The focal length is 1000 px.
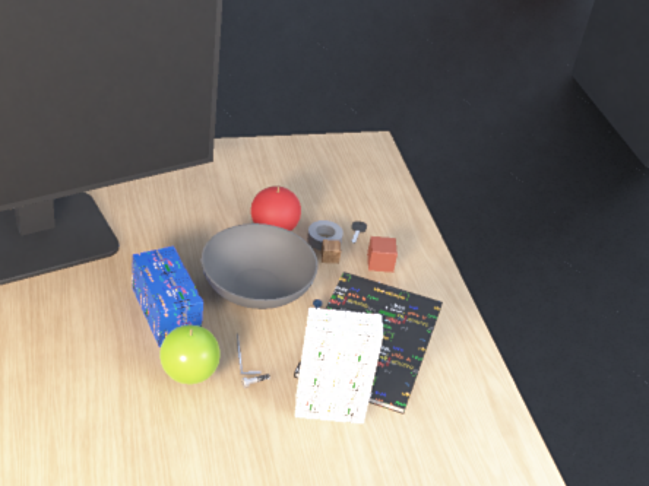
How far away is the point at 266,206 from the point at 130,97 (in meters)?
0.28

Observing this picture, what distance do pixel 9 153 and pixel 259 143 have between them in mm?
528

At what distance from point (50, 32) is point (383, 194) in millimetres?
661

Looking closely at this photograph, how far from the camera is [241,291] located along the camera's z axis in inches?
59.64

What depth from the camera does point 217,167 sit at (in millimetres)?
1757

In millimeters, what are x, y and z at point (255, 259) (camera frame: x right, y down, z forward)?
(-109, 25, 1569)

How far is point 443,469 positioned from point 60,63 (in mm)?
757

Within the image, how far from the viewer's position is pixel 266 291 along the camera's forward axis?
1.52 m

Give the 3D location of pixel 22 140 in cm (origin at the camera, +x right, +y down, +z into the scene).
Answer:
(-43.8, -14.9, 142.3)

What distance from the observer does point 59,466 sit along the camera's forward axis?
1235 millimetres

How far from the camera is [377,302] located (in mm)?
1522

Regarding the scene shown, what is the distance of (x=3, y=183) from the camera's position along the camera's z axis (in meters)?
1.45

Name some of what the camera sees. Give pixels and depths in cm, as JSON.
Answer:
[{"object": "box", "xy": [165, 292], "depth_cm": 139.5}, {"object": "monitor", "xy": [8, 105], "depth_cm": 137.5}, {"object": "bowl", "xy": [259, 266], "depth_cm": 156.2}]

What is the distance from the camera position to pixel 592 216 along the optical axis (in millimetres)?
2840

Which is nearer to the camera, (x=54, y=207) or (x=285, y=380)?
(x=285, y=380)

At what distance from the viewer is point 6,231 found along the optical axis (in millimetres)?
1545
